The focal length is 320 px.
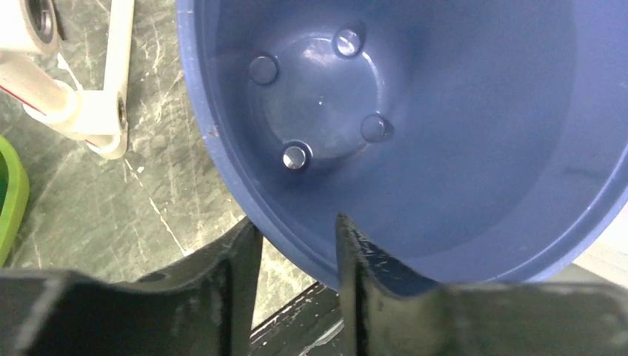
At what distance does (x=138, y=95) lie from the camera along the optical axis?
0.42 meters

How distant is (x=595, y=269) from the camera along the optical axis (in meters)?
0.33

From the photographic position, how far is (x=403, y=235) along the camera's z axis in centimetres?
19.3

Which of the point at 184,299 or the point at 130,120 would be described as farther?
the point at 130,120

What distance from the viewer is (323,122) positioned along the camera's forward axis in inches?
9.41

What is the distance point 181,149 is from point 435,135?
332mm

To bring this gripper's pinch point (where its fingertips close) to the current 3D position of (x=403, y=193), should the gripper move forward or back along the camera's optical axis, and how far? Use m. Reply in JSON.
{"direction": "forward", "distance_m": 0.067}

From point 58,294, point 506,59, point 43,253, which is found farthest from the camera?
point 43,253

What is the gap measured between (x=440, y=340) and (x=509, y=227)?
179 millimetres

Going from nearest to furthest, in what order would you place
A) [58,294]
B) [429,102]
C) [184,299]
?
[58,294] < [184,299] < [429,102]

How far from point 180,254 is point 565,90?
0.42 meters

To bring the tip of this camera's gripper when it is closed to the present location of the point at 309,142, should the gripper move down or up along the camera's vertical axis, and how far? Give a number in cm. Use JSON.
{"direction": "up", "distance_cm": 4.6}

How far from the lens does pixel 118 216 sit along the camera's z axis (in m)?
0.39

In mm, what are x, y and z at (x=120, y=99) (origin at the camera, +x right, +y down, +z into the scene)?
(-168, -70, 276)

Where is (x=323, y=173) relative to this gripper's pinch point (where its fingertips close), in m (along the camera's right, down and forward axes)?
(0.013, -0.022, 0.084)

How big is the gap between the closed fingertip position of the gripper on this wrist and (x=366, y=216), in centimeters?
7.0

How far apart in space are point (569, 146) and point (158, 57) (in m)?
0.47

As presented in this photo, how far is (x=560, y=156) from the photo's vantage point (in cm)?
18.3

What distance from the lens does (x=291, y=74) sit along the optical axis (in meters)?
0.23

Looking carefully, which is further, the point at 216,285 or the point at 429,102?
the point at 429,102

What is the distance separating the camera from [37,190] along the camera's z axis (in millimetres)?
372

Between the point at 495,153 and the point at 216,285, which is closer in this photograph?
the point at 216,285

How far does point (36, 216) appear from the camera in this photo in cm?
36.8

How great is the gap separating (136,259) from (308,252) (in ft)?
1.15

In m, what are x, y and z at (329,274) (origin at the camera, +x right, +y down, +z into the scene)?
(0.006, 0.038, 0.127)

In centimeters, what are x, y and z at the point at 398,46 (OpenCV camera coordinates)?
(6.1, -9.5, 22.7)

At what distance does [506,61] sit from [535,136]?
49mm
